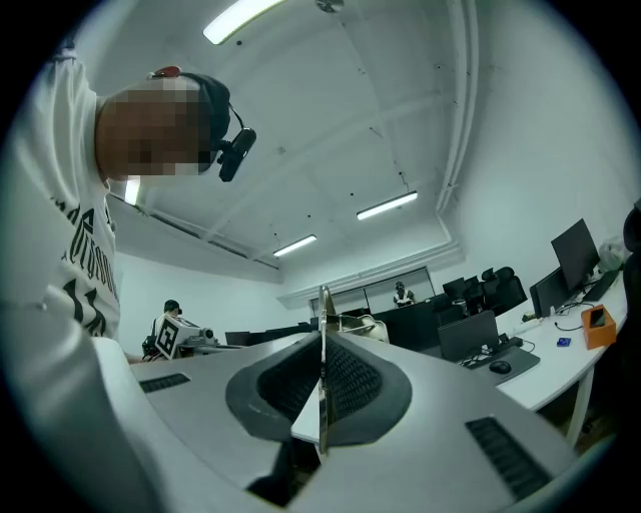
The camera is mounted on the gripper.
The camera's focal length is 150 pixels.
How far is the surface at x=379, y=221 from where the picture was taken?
3.968 meters
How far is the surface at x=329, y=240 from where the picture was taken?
4.393 meters
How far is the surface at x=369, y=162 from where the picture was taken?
2.373 meters
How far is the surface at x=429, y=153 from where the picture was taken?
2.177 meters
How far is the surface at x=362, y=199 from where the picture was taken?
3.201 meters
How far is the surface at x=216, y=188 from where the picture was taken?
2.272 meters
